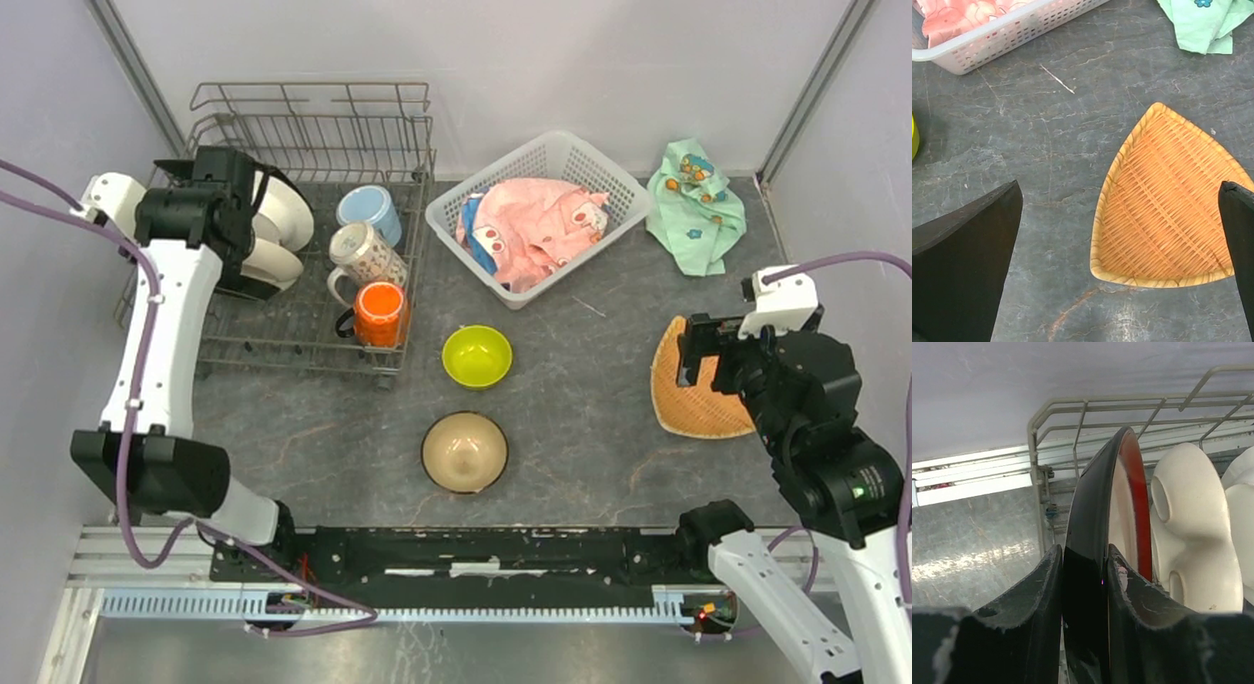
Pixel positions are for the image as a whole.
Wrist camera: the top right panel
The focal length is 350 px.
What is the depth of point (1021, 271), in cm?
40.6
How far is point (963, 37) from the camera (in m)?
0.39
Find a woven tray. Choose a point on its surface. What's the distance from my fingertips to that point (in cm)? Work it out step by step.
Where the fingertips would meet: pixel (1119, 188), depth: about 15.0 cm
Woven tray: pixel (1162, 197), depth: about 43.9 cm
Forward = object depth - fingertip depth = 43.9 - 15.0 = 28.9 cm
Right of the fingertips: about 5.1 cm
Down from the fingertips: about 4.3 cm
Distance = sqrt(forward^2 + right^2 + down^2) = sqrt(28.9^2 + 5.1^2 + 4.3^2) = 29.7 cm
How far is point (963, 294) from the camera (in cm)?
9.6
